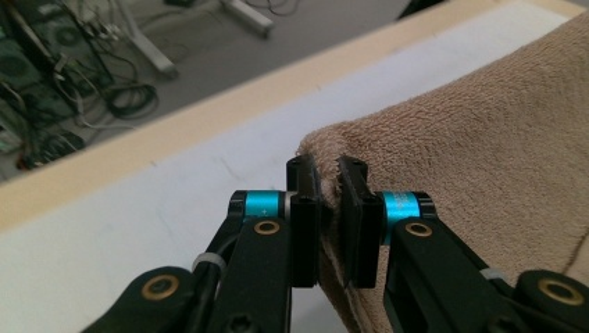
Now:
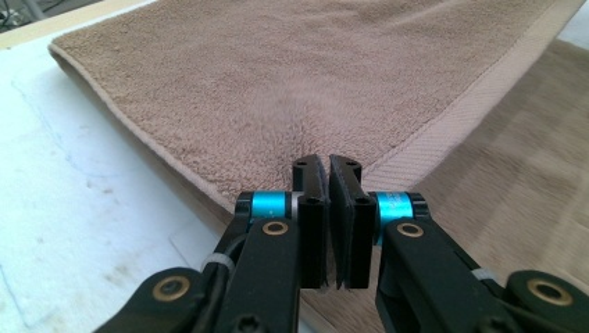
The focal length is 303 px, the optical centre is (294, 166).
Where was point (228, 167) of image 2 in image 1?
out of view
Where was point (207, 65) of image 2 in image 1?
hidden
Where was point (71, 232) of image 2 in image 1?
out of view
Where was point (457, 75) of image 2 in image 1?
out of view
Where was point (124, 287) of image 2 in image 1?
out of view
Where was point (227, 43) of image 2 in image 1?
hidden
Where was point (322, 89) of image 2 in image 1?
hidden
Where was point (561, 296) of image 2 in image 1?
on the gripper
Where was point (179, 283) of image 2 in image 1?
on the gripper
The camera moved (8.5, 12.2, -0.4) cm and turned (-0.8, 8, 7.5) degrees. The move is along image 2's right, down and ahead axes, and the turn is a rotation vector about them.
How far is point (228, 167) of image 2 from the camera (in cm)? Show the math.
Match in image 1: out of view, so can't triangulate
Depth ≈ 17.0 cm
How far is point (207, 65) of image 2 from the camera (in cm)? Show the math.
Match in image 1: hidden, so can't triangulate
Depth ≈ 23.7 cm
